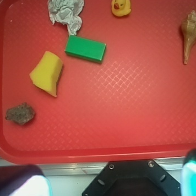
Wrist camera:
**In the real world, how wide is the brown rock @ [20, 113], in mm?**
31 millimetres wide.

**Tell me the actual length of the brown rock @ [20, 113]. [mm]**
44 millimetres.

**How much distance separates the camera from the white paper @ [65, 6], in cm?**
It's roughly 28.8 centimetres from the lens.

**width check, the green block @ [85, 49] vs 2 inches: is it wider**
No

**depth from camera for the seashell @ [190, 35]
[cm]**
Its depth is about 28.9 centimetres.

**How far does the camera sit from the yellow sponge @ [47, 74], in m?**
Roughly 0.271 metres.

